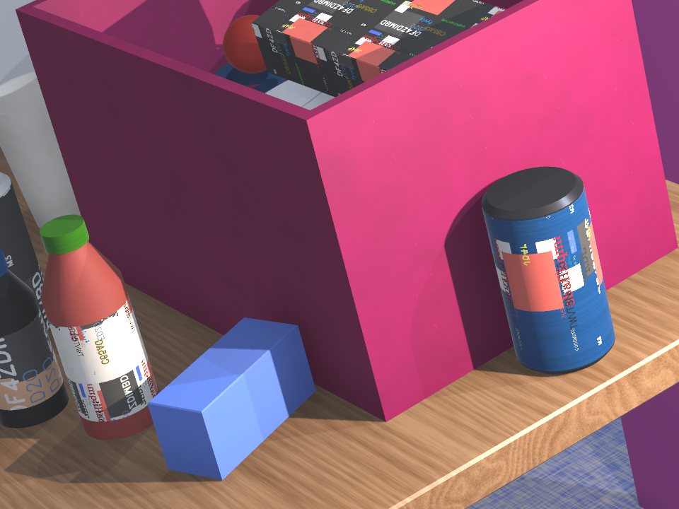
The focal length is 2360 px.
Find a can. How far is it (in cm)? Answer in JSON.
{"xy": [549, 269], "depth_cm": 148.6}
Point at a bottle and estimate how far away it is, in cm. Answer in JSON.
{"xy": [95, 333], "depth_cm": 154.8}
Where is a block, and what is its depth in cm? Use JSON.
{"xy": [232, 398], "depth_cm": 150.8}
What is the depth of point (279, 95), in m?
1.678
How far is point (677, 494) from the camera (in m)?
2.665
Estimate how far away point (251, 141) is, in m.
1.500
